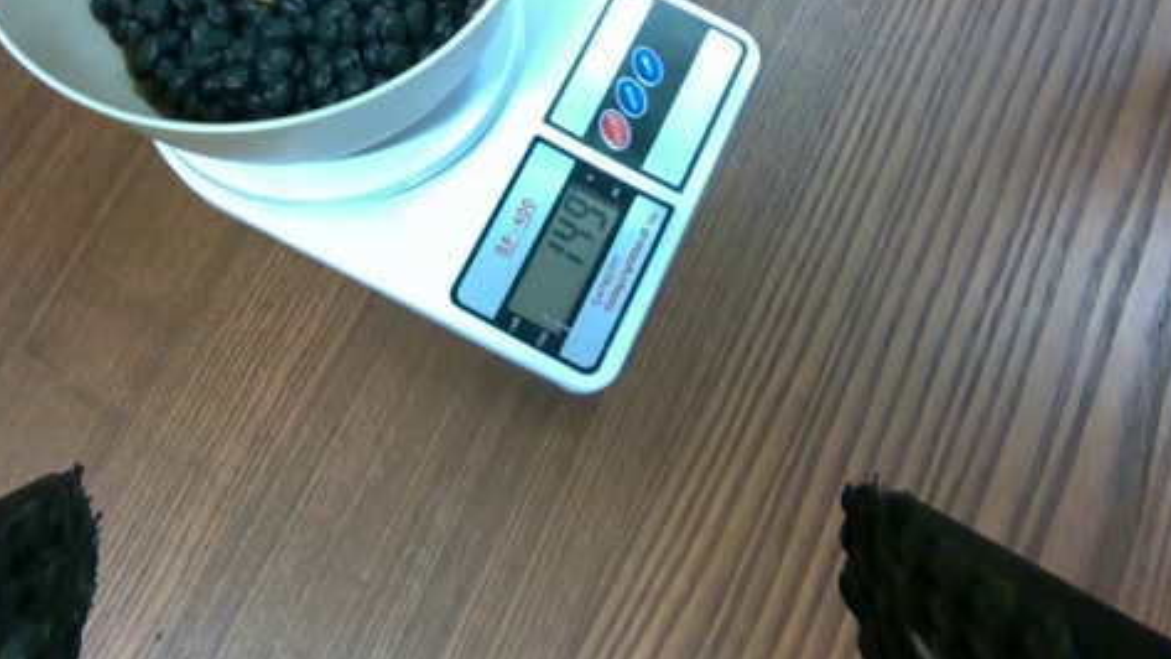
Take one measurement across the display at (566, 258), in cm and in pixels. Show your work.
Physical span ≈ 5.0 cm
Opposite edges: (534, 323), (597, 197)
Span in the image = √((597 − 534)² + (323 − 197)²) = 141 px
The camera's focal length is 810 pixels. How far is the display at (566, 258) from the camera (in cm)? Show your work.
Distance = focal length × physical span / span in the image = 810 × 5.0 / 141 = 28.7 cm
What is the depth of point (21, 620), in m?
0.082
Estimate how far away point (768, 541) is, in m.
0.268
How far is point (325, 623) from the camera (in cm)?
26.2
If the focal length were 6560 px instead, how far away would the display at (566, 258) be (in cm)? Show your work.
Distance = focal length × physical span / span in the image = 6560 × 5.0 / 141 = 232.6 cm
